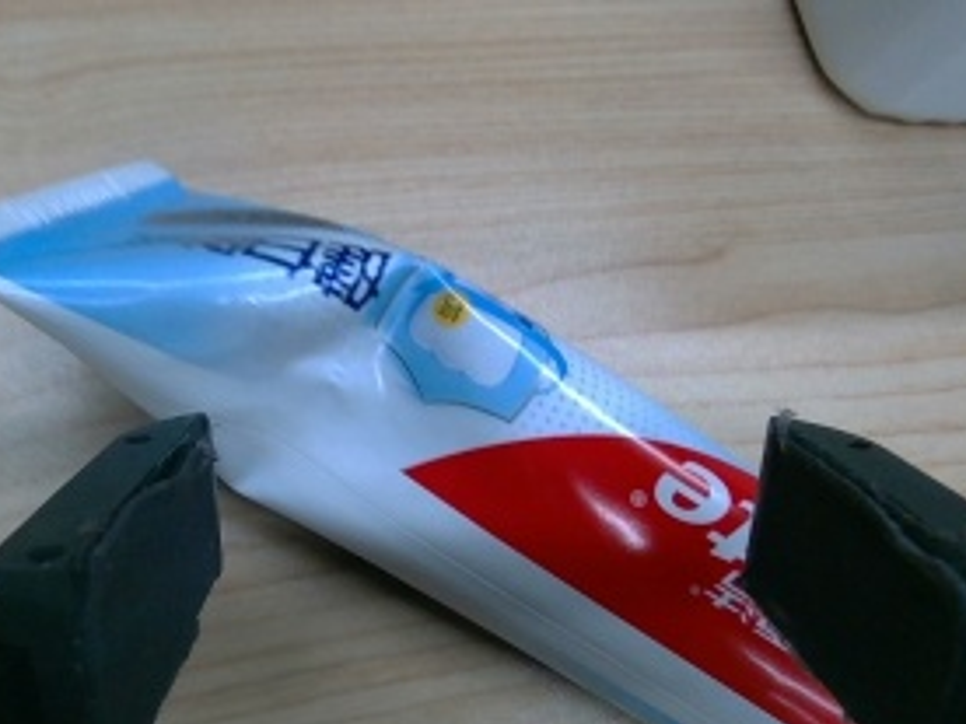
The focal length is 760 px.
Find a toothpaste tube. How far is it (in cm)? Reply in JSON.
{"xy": [425, 428], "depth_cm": 11.5}
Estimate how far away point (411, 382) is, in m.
0.115
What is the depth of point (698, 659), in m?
0.110
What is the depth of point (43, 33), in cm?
15.1
